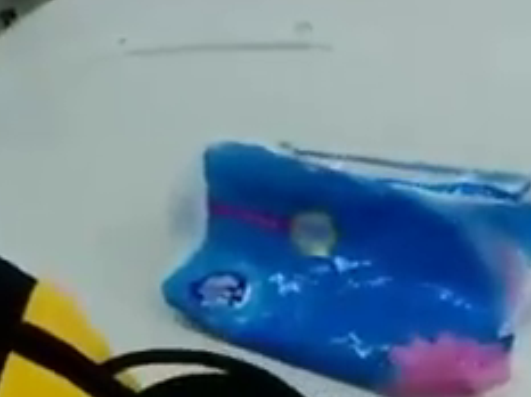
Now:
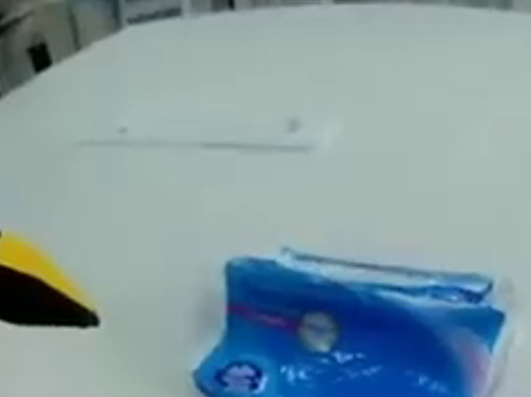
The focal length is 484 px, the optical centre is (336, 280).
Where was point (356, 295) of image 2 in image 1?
[364, 187]
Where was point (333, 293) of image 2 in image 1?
[335, 185]
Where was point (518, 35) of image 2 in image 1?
out of view
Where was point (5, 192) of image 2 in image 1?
[0, 115]
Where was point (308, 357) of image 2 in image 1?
[302, 264]
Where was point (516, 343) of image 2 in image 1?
out of view
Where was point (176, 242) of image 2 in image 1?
[166, 146]
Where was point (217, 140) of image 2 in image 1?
[222, 43]
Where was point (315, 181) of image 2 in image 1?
[326, 77]
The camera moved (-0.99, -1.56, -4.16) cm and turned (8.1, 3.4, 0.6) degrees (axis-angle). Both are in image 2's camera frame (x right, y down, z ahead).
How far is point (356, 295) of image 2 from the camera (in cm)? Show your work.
In image 1: (364, 187)
Lens distortion: small
Corrected for the turn = (364, 187) rotated by (-8.1, -3.4, -0.6) degrees = (334, 257)
Parallax in y = 257 - 295 = -38 px
Pixels from centre = 257 - 280 = -23 px
Depth = (focal length * move down - pixels from centre * move ahead) / parallax = (484 * (-1.56) - (-23) * (-4.16)) / (-38) = (-755.04 - 95.68) / (-38) = -850.72 / (-38) = 22.4 cm
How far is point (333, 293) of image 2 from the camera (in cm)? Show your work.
In image 1: (335, 185)
Lens distortion: small
Corrected for the turn = (335, 185) rotated by (-8.1, -3.4, -0.6) degrees = (306, 255)
Parallax in y = 255 - 293 = -38 px
Pixels from centre = 255 - 280 = -25 px
Depth = (focal length * move down - pixels from centre * move ahead) / parallax = (484 * (-1.56) - (-25) * (-4.16)) / (-38) = (-755.04 - 104) / (-38) = -859.04 / (-38) = 22.6 cm
